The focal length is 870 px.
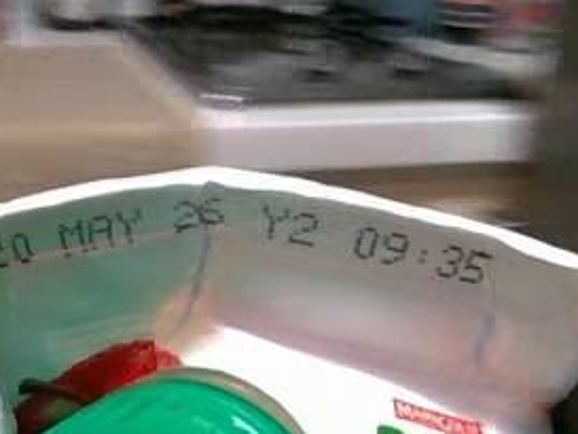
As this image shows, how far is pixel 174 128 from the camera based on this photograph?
595 millimetres

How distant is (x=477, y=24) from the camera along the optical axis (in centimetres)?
103.1

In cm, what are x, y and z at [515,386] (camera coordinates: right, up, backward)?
(2.0, -1.5, -8.0)

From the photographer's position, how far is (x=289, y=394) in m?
0.077

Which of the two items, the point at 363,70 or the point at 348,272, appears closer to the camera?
the point at 348,272

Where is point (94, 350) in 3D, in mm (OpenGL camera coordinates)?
(-18, -12, -79)

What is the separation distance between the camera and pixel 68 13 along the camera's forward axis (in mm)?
980

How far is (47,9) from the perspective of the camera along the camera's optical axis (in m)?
0.990

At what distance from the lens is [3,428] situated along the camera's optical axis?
72 mm

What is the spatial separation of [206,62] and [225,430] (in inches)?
28.67

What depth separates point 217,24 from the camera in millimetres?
948

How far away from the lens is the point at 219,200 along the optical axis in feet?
0.249

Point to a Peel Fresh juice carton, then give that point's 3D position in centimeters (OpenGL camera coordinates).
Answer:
(327, 390), at (0.3, -1.5, -7.8)

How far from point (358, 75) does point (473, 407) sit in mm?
695

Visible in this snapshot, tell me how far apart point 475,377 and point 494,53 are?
0.951 meters

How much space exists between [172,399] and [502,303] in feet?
0.101

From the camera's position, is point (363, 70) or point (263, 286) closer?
point (263, 286)
